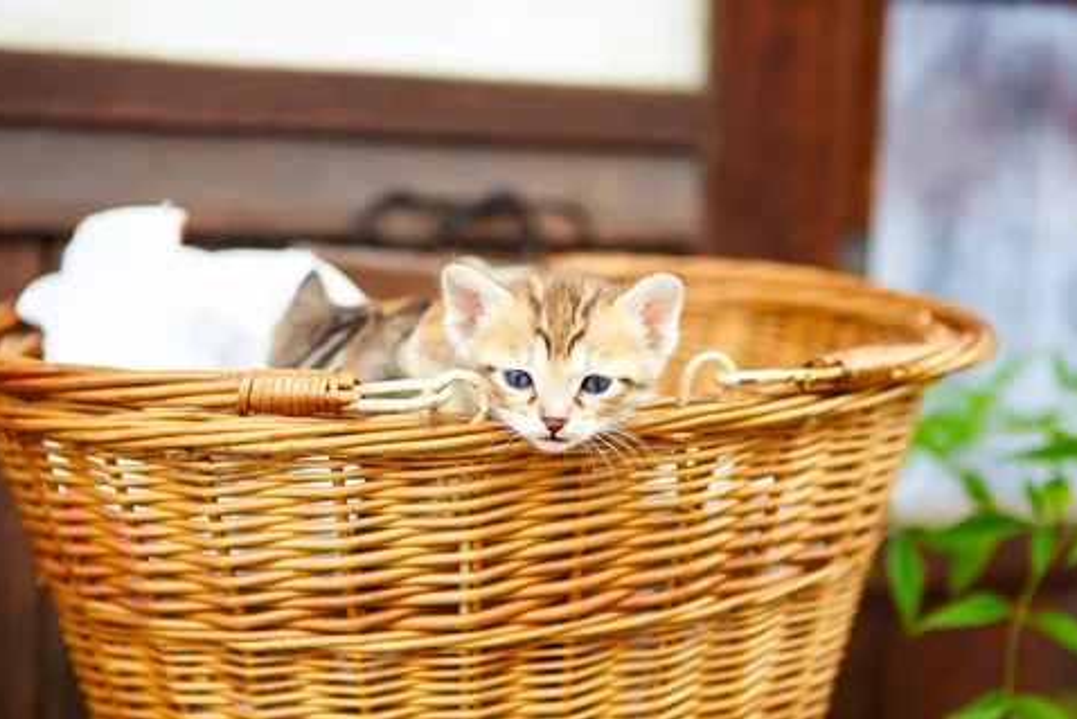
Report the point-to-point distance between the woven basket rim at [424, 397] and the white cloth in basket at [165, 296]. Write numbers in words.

nineteen centimetres

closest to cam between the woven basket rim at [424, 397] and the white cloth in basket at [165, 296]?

the woven basket rim

